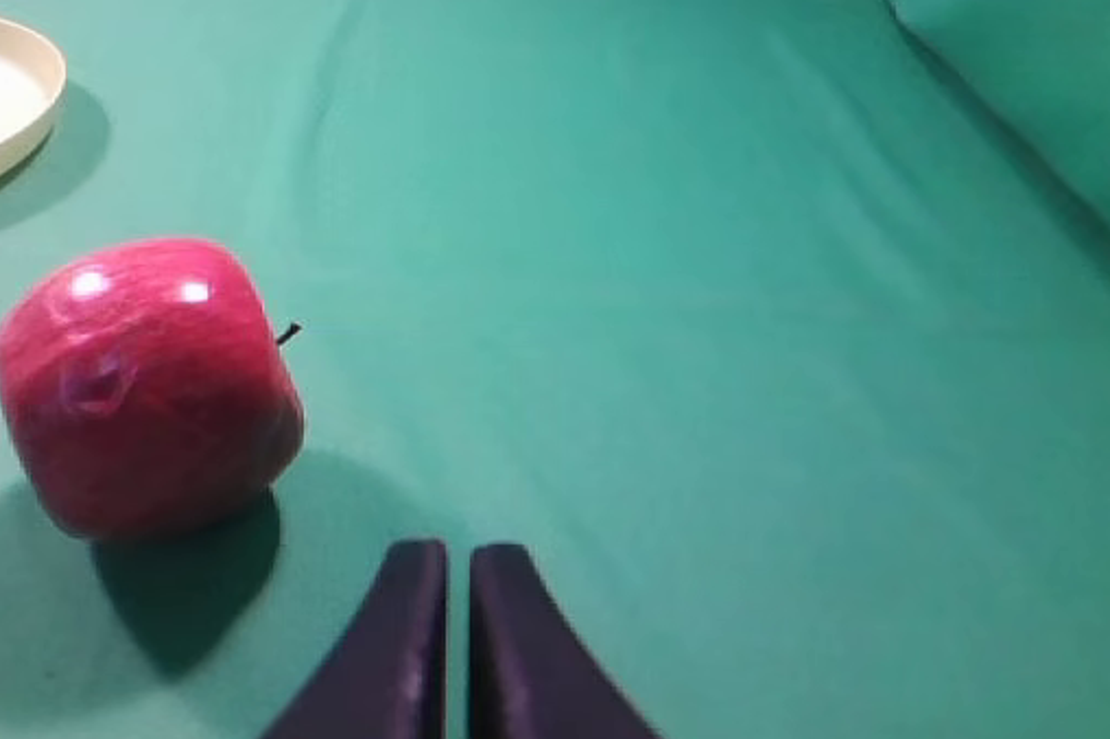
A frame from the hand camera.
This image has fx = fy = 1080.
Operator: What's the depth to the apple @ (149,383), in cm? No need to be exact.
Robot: I'd estimate 25 cm.
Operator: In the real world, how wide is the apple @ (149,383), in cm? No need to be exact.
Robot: Somewhere near 7 cm.
